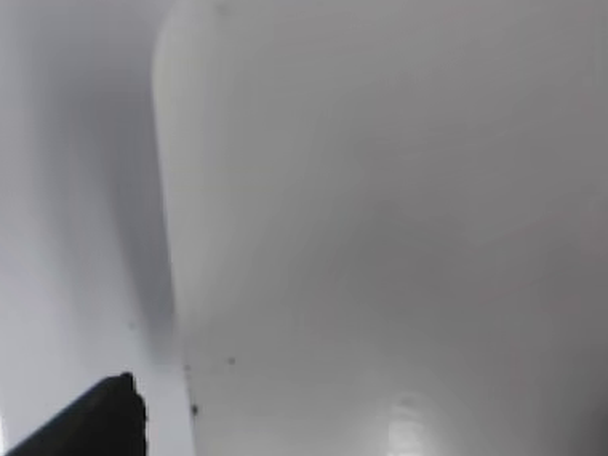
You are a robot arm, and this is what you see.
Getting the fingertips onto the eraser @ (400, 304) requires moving 0.00 metres to the right, 0.02 metres up and 0.00 metres back.
